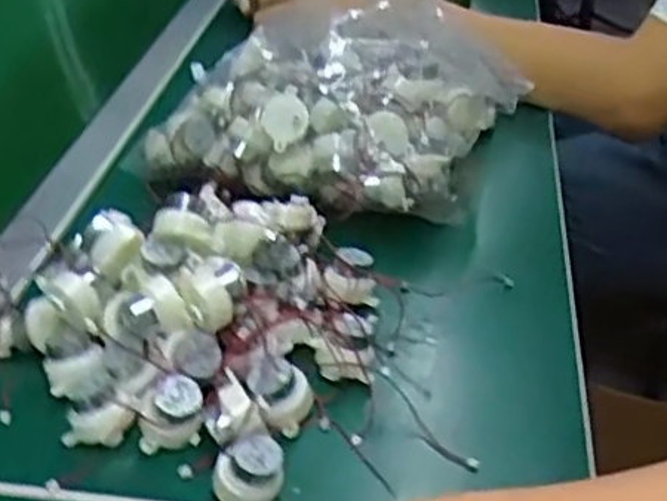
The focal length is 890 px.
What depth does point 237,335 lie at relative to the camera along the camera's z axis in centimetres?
48.4

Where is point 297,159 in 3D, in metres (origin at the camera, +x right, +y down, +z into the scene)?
(-0.025, -0.062, 0.605)

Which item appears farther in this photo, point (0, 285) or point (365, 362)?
point (0, 285)

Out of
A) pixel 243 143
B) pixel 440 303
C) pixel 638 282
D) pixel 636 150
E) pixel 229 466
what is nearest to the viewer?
pixel 229 466

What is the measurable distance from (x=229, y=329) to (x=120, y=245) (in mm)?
80

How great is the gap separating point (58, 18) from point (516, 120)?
1.081 m

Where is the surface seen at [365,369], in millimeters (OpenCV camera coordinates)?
(17, 65, 483)

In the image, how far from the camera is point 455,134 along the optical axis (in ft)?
2.084

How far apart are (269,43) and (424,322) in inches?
10.96

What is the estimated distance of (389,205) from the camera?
0.594m

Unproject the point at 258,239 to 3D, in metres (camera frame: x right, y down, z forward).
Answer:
(-0.044, -0.007, 0.524)

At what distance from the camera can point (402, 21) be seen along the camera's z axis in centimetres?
70.6

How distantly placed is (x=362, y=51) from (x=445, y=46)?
0.378ft

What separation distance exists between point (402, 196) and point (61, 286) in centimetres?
22.9

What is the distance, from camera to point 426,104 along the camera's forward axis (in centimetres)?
61.4

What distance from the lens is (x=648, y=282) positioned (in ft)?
3.434

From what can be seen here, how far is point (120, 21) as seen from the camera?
1447 millimetres

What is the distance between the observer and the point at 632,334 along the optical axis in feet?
3.853

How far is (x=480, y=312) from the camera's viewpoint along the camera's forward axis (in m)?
0.552

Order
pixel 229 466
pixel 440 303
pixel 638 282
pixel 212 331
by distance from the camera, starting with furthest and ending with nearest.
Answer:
1. pixel 638 282
2. pixel 440 303
3. pixel 212 331
4. pixel 229 466

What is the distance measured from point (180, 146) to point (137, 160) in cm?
5.2

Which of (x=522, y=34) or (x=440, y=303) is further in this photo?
(x=522, y=34)
